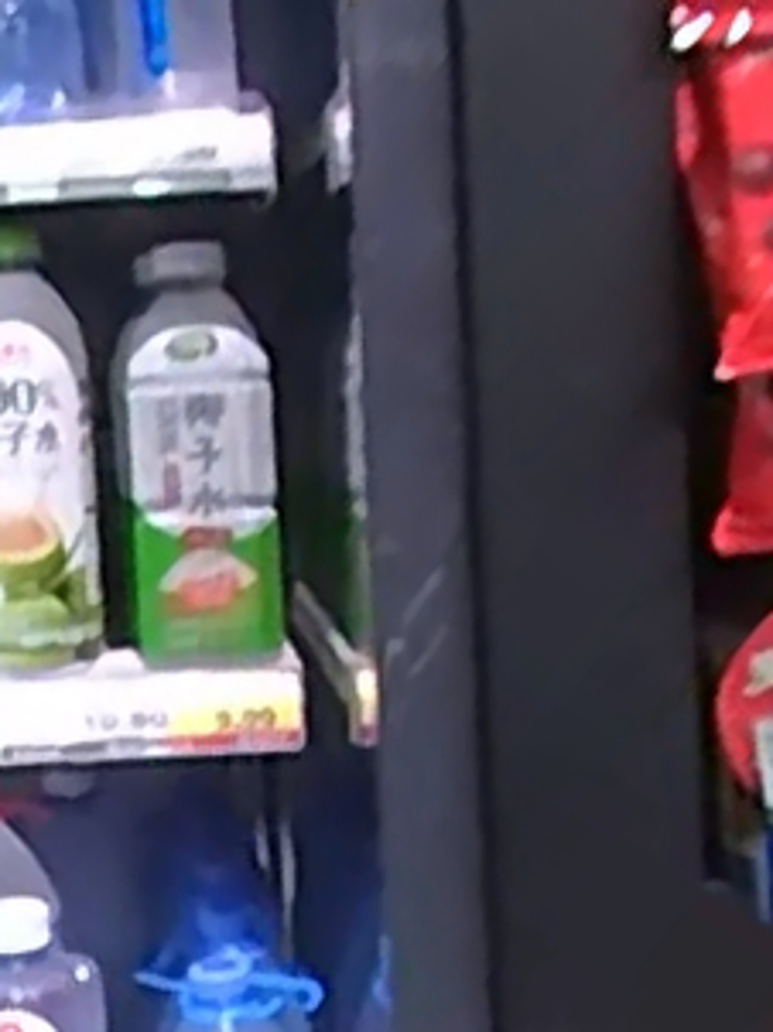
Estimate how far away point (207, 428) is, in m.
1.066
